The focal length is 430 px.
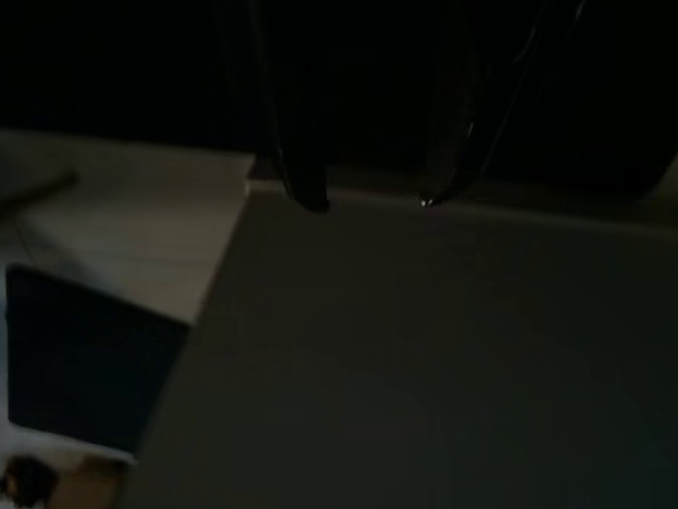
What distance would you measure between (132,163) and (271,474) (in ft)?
2.210

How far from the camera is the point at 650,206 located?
84.0 cm

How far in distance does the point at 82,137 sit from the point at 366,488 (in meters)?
0.788

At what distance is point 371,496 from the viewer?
1.224ft

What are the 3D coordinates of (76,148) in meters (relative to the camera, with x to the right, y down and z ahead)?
(-0.502, -0.202, 0.817)

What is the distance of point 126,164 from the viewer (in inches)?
32.71

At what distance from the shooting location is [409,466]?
39.9 cm

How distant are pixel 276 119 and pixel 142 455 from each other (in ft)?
1.363

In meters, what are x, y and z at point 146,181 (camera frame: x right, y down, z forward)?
(-0.382, -0.145, 0.849)

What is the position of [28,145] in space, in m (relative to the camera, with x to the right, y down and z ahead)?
(-0.596, -0.210, 0.820)

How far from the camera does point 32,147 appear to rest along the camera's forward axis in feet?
2.700

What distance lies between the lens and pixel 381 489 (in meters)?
0.380

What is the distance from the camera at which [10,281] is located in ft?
3.436

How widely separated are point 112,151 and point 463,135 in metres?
0.885

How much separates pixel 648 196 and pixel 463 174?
3.175 feet

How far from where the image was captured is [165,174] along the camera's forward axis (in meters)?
0.838

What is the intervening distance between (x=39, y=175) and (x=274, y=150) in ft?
3.240

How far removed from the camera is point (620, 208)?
0.830m
